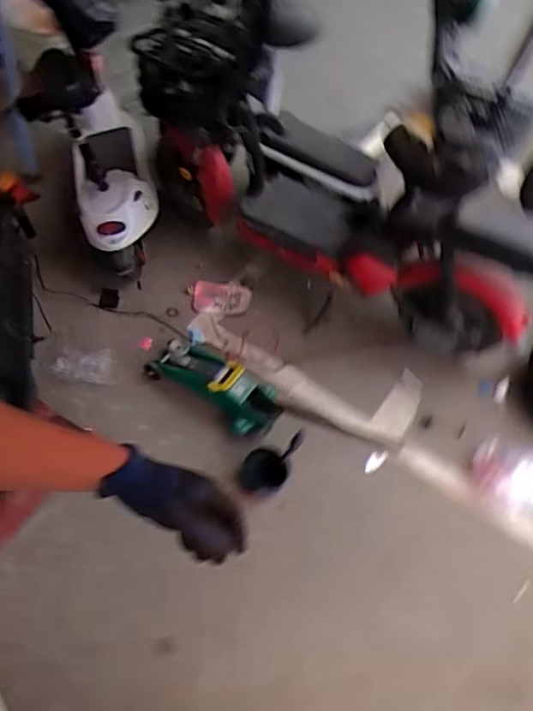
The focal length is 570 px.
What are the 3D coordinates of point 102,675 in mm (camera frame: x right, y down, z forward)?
(-323, 631, 1115)

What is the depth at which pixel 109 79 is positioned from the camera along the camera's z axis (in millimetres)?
1565

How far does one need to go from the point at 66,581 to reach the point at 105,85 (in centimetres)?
129.0

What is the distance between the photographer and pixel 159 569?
126.7 centimetres

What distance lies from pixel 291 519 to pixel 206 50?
1180 mm

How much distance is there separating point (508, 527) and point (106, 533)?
1.01 meters

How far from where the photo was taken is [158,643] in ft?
3.87

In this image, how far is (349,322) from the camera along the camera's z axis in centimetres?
176.9

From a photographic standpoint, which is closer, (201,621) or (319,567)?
(201,621)

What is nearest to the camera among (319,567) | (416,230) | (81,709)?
(81,709)

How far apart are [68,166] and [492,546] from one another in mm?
1488

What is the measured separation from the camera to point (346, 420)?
1.59 meters

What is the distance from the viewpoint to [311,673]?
47.14 inches

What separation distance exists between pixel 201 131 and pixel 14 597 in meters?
1.16

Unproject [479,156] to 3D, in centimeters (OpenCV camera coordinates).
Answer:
(44.6, -41.7, 118.5)

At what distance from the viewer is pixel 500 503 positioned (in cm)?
150.3

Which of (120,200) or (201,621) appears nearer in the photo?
(201,621)

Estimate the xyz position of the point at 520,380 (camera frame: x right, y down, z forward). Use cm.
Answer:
(75.3, 7.5, 167.7)

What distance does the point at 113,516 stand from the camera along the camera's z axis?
129.2cm

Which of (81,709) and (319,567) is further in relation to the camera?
(319,567)

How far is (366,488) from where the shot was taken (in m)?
1.52

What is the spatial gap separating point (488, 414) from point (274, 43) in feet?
3.96

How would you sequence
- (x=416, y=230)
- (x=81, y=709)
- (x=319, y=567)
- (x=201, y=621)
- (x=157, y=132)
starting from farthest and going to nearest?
(x=157, y=132), (x=416, y=230), (x=319, y=567), (x=201, y=621), (x=81, y=709)
